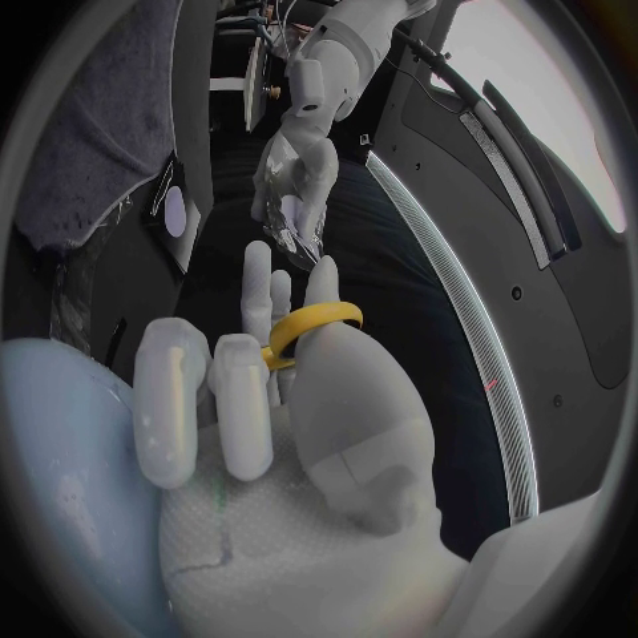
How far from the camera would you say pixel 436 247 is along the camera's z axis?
4.571 ft

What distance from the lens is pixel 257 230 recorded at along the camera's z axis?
990 millimetres

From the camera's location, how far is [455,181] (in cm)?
108.5

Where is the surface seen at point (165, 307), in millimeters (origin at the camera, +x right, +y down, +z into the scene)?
(-301, -18, 288)

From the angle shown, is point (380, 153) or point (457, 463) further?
point (380, 153)

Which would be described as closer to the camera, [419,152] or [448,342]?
[448,342]

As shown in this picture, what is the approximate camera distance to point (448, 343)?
1.060 metres

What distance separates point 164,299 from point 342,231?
119.3 cm

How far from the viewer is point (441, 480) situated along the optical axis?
0.616 m

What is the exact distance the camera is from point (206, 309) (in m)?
0.688

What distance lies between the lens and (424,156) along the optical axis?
1347 mm

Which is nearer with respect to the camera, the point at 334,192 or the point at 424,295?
the point at 424,295

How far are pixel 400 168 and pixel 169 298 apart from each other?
2.407 meters

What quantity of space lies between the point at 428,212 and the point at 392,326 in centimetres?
120.4

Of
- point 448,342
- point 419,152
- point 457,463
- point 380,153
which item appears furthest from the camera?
point 380,153

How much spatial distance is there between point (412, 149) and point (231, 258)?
2.078 m

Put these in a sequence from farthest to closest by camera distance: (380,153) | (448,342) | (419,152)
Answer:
(380,153) → (419,152) → (448,342)

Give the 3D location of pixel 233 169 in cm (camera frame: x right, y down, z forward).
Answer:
(-73.8, -109.1, 132.0)

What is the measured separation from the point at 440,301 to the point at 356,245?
79.8cm

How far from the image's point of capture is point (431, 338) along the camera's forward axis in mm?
1029

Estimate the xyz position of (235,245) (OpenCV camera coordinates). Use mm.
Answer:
(-427, -322, 892)

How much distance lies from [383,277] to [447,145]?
1.279 meters

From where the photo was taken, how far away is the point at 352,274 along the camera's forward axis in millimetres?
1057
